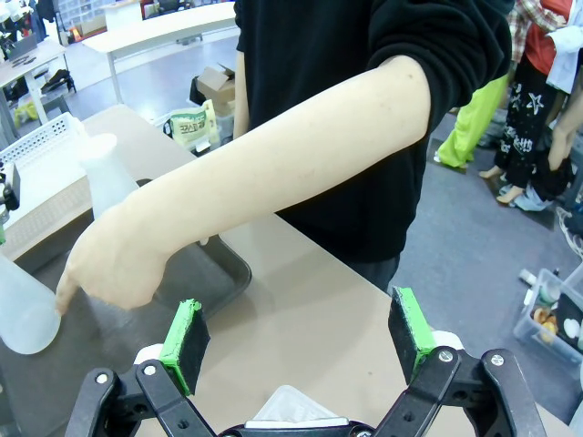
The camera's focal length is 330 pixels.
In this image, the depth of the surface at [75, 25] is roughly 428.4 cm.
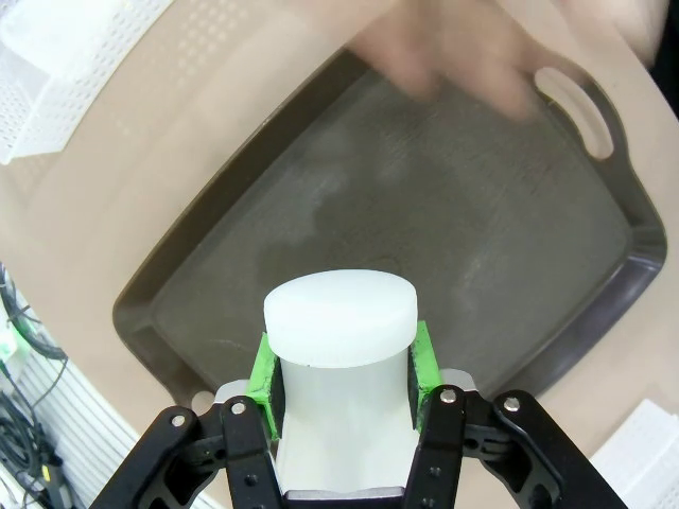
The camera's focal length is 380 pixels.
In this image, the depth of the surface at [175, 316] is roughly 29.6 cm.
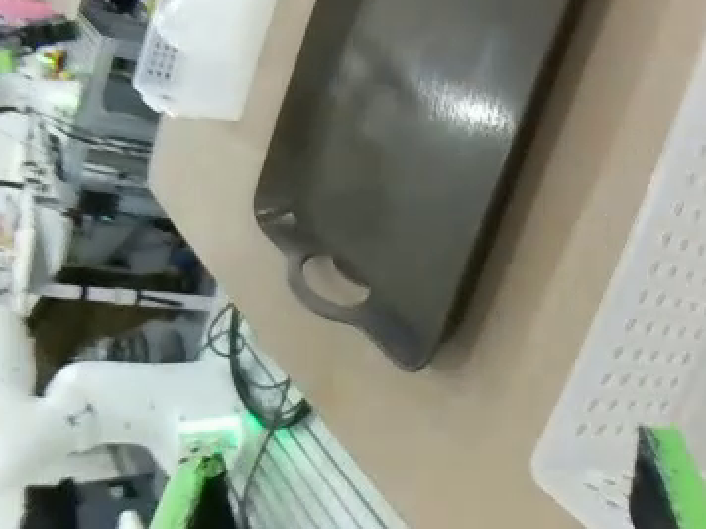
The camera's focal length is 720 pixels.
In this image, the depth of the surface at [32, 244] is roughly 241.4 cm.
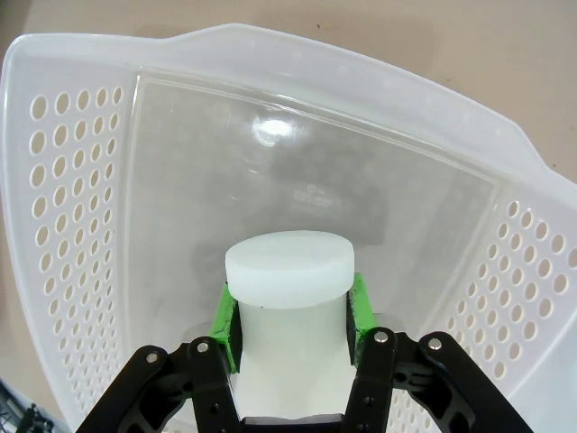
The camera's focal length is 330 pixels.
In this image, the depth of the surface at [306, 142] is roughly 14.1 cm.
